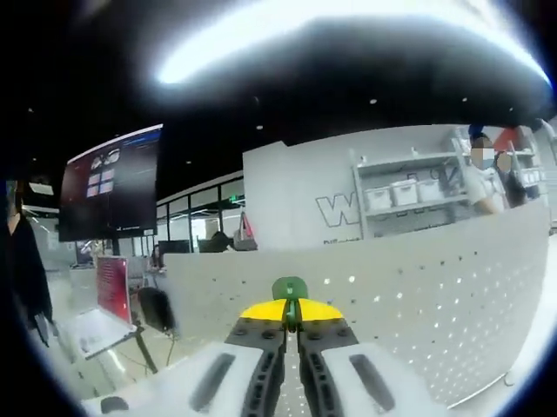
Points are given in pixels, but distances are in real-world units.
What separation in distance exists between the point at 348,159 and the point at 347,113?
709 millimetres

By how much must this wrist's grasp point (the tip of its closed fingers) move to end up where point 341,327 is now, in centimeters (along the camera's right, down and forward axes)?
(1.3, -0.3, -5.6)

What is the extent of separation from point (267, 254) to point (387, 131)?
3.061 meters

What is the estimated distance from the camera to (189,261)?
252 millimetres

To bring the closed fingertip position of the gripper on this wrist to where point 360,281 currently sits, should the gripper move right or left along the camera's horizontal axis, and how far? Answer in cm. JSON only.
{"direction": "right", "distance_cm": 6.1}

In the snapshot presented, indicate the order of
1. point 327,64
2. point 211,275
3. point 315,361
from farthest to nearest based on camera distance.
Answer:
point 327,64 → point 211,275 → point 315,361

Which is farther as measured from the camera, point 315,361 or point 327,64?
point 327,64

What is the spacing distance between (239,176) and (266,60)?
2660 millimetres

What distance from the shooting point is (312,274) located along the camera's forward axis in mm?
186

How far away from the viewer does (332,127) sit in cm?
260.1

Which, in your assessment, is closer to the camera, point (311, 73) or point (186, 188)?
point (311, 73)

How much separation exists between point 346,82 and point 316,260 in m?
2.336

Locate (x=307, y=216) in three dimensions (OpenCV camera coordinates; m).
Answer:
(0.274, 0.048, 2.716)

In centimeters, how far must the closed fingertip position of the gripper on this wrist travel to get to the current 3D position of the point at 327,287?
6.4

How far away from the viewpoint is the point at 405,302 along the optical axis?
149mm

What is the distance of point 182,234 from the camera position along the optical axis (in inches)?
170.15

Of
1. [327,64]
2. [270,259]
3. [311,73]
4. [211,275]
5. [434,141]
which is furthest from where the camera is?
[434,141]

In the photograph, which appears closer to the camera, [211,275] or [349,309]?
[349,309]

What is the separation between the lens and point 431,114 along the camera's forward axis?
1.980m

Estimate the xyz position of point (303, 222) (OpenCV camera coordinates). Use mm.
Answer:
(211, 138, 2725)

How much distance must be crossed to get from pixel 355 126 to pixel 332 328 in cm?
305.9

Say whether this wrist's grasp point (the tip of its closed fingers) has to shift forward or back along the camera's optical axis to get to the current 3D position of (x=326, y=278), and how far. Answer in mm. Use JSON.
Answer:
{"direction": "forward", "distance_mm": 53}

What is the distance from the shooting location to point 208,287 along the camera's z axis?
235 mm

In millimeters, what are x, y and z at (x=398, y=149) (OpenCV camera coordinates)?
(1679, -983, 2358)

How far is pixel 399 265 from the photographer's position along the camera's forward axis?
15.6 centimetres

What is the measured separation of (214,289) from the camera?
9.07 inches

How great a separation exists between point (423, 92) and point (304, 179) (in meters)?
2.321
